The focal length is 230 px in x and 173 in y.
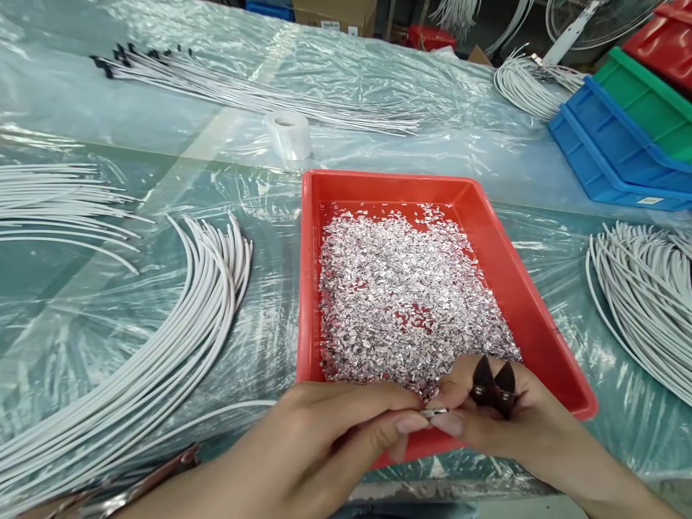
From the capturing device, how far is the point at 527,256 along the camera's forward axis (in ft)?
1.01

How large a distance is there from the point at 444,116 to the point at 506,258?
50.0 cm

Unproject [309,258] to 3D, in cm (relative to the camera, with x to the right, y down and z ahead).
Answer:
(-3.3, -0.1, 22.6)

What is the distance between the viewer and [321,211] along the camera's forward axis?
33.3 centimetres

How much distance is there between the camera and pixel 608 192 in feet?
1.17

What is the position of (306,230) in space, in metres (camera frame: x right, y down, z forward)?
(-0.040, -0.040, 0.245)

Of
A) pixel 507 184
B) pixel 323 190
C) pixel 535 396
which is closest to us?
pixel 535 396

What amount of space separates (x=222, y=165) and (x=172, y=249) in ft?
0.61

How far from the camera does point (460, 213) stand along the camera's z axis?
336mm

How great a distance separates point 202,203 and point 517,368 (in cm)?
40.8

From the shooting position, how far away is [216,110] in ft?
1.47

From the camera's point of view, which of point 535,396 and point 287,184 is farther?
point 287,184

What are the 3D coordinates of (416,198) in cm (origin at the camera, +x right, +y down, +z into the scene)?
(11.3, -13.0, 35.0)

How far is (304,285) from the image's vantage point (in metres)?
0.21

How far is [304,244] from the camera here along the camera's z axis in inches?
9.30

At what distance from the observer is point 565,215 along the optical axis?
35.6cm

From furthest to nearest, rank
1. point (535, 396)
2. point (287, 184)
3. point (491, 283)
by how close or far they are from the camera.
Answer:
point (287, 184) → point (491, 283) → point (535, 396)

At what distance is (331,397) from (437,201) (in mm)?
358

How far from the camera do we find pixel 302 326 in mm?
195

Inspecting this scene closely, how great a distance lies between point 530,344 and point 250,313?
30.9 centimetres

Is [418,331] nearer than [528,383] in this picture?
No

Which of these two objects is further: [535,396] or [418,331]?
[418,331]

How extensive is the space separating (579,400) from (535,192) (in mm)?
438
